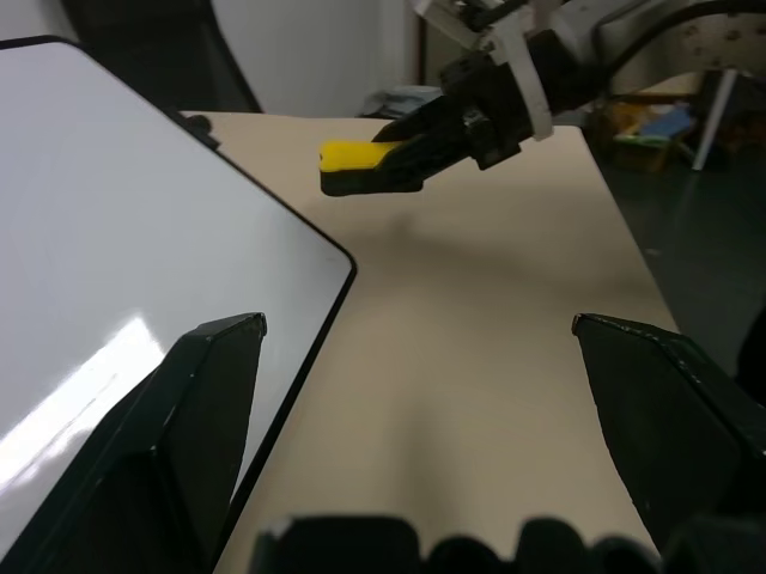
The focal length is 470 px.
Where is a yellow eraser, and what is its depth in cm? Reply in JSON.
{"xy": [341, 156], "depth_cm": 28.0}
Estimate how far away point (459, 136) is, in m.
0.264
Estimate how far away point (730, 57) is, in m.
0.241
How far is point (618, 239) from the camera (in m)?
0.335
